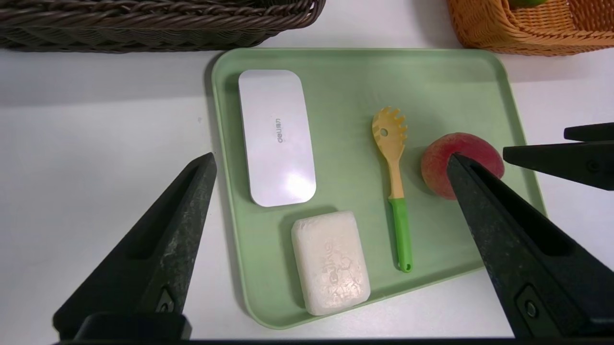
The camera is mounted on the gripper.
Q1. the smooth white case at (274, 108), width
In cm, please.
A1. 6.0 cm

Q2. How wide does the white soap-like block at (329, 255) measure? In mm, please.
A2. 61 mm

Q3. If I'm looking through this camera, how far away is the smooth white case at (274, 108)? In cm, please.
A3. 28.5 cm

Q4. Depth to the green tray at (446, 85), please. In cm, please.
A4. 39.3 cm

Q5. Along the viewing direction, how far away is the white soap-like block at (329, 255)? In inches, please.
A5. 10.9 in

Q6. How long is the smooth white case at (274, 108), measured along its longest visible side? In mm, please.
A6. 130 mm

